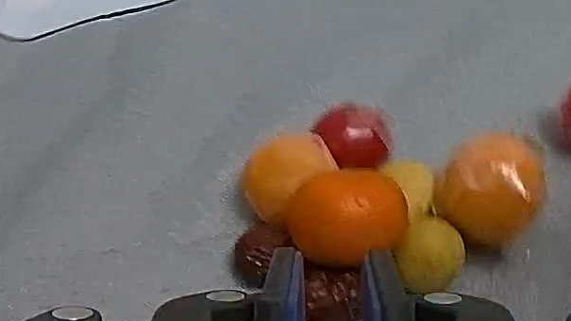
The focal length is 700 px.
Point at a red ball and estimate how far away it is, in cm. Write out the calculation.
Position in the image: (358, 134)
Edges: (318, 135), (391, 135)
Apparent size = 391 - 318 = 73 px
Actual size ≈ 2.9 cm
Distance from the camera = focal length * actual size / apparent size = 700 * 2.9 / 73 = 27.8 cm
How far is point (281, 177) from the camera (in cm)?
25.5
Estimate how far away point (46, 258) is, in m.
0.268
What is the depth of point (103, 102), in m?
0.354
